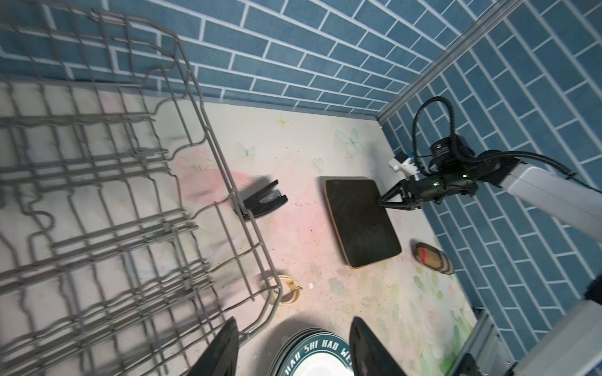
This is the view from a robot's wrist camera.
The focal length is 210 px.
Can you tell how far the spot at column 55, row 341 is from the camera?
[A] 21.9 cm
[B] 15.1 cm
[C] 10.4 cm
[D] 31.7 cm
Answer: A
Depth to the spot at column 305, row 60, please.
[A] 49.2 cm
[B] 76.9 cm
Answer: A
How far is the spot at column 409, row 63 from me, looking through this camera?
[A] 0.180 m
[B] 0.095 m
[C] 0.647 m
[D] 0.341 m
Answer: C
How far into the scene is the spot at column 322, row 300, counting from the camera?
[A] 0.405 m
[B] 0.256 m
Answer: A
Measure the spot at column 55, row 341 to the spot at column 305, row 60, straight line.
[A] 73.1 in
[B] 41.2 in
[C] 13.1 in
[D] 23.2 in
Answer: D
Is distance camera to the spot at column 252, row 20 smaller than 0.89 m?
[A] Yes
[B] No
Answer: A
